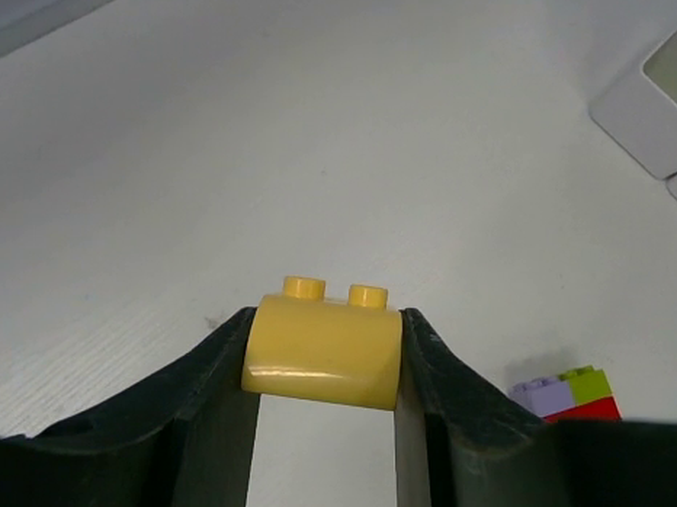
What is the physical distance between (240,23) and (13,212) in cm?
22.8

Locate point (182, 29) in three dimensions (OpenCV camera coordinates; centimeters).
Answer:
(-12.5, -17.9, 45.4)

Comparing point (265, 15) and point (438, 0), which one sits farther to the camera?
point (438, 0)

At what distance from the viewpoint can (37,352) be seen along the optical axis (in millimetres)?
363

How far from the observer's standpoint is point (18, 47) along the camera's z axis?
1.395 feet

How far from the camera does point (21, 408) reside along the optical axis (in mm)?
352

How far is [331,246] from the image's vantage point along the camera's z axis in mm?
425

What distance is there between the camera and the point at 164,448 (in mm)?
70

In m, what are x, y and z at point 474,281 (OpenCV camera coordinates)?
(0.105, 0.021, 0.440)

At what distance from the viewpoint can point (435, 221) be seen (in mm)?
448

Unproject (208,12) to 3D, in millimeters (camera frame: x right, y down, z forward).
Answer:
(-106, -197, 464)

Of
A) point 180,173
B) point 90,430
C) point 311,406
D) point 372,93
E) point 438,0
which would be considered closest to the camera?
point 90,430

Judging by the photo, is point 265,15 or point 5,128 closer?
point 5,128

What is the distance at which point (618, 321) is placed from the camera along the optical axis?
0.454 meters

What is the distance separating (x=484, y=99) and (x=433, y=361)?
17.01 inches

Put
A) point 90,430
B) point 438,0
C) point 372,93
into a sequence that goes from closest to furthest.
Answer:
point 90,430, point 372,93, point 438,0

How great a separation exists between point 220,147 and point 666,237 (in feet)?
1.263

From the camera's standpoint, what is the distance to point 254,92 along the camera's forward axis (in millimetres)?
450

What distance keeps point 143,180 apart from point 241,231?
0.262ft

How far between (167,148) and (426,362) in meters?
0.361

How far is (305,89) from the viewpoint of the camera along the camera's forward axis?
0.461 metres

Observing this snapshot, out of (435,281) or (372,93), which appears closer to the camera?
(435,281)

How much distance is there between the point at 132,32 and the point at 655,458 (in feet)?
1.592
